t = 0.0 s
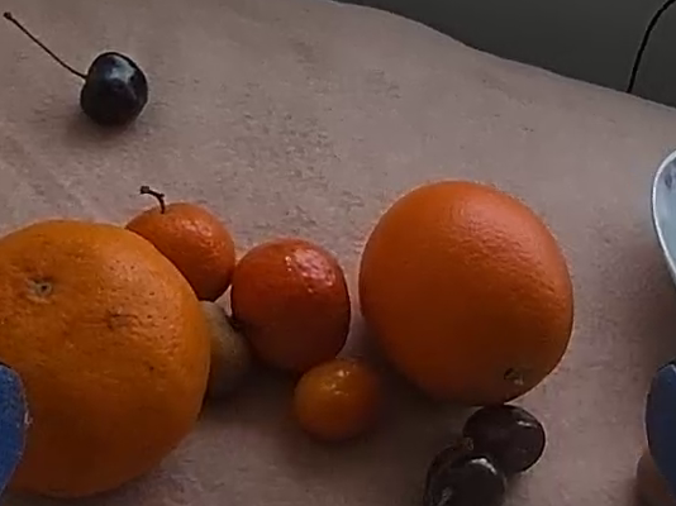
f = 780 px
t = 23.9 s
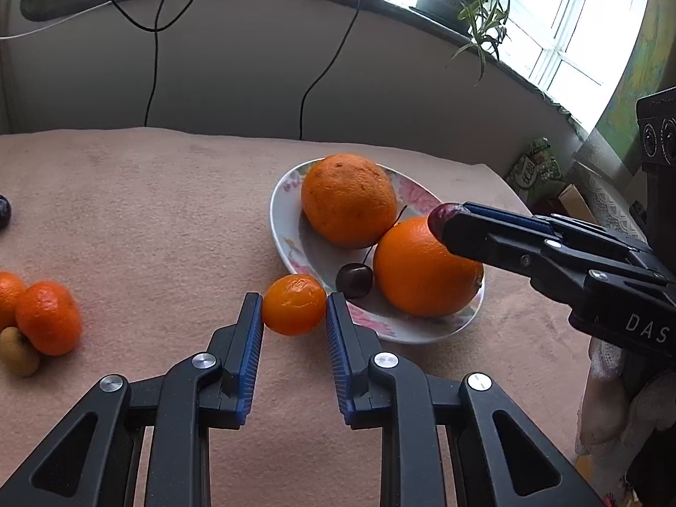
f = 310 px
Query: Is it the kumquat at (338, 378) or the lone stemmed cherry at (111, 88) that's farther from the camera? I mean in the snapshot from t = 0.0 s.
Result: The lone stemmed cherry.
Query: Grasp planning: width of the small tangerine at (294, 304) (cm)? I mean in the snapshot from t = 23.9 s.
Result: 2.4 cm.
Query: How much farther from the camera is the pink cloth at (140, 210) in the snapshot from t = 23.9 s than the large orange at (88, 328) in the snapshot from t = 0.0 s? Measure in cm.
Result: 5.1 cm.
